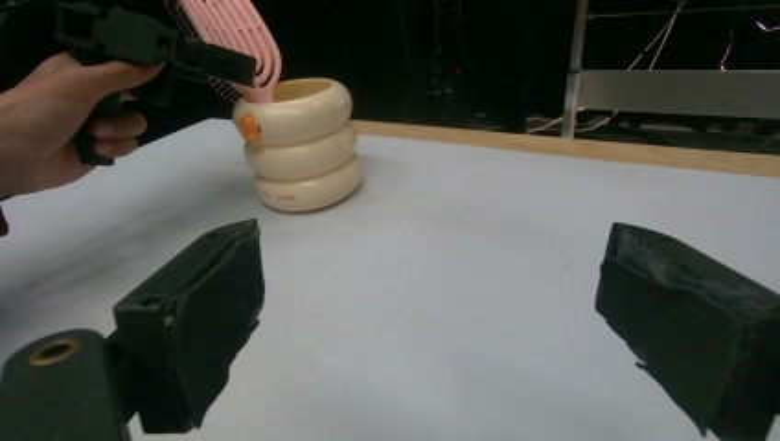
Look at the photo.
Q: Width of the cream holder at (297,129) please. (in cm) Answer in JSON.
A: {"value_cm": 9.5}
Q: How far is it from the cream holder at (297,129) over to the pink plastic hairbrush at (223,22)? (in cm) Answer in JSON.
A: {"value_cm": 11.3}
